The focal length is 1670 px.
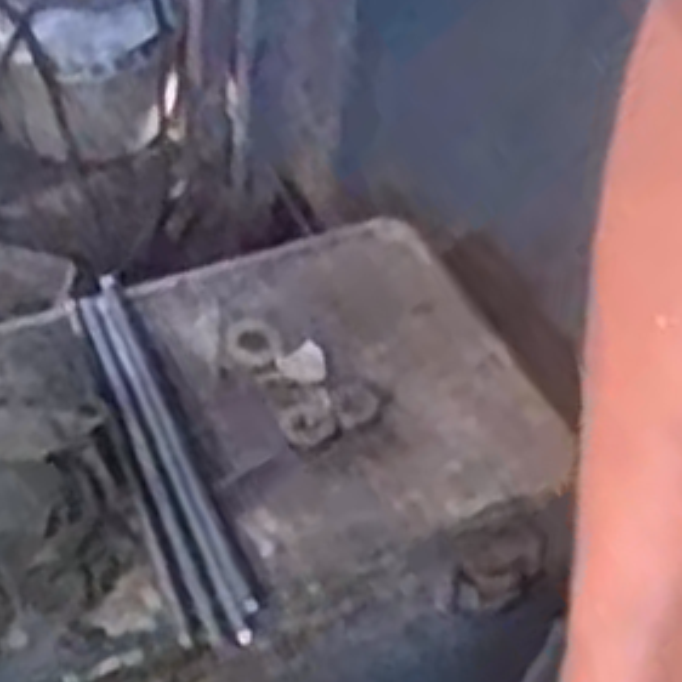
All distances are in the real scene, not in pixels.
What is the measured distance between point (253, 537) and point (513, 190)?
0.541 metres

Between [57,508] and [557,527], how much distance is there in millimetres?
344

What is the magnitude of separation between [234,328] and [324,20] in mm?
529

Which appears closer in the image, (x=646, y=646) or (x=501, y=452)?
(x=646, y=646)

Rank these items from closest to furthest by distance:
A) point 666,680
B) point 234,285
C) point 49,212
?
point 666,680, point 234,285, point 49,212

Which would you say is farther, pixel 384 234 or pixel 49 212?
pixel 49 212

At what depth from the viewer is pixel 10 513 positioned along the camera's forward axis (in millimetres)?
1087

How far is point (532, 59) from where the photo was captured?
61.00 inches

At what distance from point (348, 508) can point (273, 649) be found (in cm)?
10.7

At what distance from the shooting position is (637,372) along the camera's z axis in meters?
0.433

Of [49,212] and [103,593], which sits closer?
[103,593]

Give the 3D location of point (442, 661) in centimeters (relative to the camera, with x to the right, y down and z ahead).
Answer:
(7.3, 22.8, 120.5)

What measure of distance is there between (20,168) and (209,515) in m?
0.852

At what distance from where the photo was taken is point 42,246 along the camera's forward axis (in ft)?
5.941

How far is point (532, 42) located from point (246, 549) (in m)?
0.657

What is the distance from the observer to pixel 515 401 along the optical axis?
3.908ft

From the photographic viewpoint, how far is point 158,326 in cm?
122.9

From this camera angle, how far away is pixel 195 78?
1901 millimetres

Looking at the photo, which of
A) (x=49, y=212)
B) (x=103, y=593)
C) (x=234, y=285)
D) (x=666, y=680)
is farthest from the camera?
(x=49, y=212)

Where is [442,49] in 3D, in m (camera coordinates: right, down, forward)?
(0.094, -0.269, 1.536)

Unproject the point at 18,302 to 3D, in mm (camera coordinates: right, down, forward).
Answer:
(-341, -41, 1773)

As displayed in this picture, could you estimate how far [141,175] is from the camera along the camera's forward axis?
1.913 metres

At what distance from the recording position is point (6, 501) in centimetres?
109.4
